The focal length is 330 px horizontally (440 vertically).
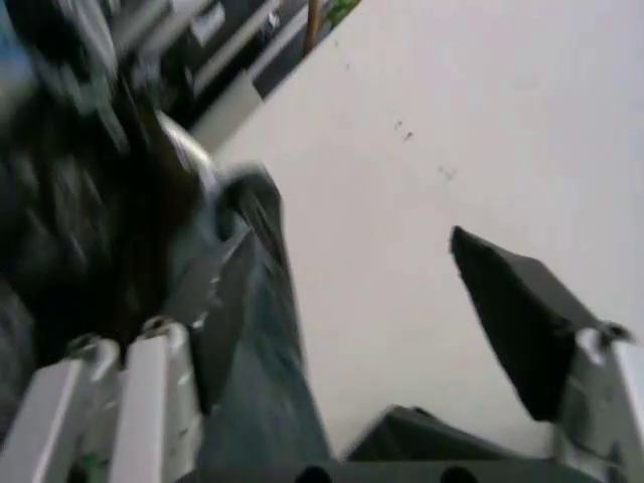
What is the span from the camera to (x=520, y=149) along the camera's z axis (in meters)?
0.49

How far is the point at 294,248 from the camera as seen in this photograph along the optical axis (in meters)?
0.69

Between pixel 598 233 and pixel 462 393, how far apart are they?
229 millimetres

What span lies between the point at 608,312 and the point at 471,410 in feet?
0.59

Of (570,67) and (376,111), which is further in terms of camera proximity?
(376,111)

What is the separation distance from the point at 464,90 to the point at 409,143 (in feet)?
0.38

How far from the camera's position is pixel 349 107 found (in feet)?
2.40

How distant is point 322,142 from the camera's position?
0.74 metres

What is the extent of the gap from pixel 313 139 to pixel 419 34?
0.28m

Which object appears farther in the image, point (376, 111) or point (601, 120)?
point (376, 111)

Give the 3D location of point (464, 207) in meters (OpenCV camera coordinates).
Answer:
(0.233, -0.044, 0.515)

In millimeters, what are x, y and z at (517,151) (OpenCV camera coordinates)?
(306, -107, 493)

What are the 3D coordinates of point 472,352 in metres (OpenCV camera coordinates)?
(0.213, 0.111, 0.446)

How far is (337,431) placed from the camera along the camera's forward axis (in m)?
0.52

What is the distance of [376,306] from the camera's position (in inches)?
21.57

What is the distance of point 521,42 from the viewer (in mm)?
541

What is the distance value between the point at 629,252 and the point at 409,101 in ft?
1.28

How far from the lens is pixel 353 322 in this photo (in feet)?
1.85

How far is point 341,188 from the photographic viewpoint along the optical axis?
2.205 feet

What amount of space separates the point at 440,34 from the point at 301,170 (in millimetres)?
356
